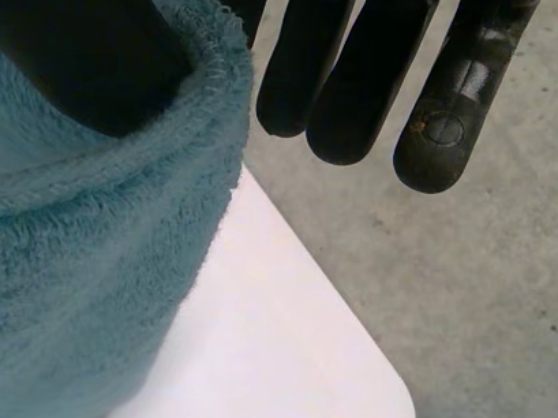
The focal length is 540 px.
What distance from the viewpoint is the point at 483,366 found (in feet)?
2.41

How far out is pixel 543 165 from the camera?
25.48 inches

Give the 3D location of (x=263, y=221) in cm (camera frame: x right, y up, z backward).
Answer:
(-2.1, -1.7, -73.5)

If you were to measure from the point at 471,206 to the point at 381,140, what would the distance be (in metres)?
0.14

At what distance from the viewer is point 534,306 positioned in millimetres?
693

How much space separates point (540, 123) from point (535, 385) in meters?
0.34

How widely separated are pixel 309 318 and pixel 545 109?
1.235 ft

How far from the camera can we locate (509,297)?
0.70 m

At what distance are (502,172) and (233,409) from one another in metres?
0.43

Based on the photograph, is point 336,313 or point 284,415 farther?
point 336,313

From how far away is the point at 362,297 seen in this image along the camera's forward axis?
2.527ft

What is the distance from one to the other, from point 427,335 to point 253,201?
30.0 cm

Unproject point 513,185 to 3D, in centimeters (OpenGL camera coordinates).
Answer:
(28.7, 3.0, -66.4)

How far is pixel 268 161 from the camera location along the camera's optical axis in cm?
76.7

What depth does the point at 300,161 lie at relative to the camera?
29.59 inches

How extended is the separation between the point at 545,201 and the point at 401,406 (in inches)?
12.57

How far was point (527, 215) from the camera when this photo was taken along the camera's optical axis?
2.190 ft

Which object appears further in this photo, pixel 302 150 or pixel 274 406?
pixel 302 150

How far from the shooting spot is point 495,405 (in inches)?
29.22

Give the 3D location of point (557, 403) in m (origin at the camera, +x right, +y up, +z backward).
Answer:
(0.357, -0.249, -0.713)
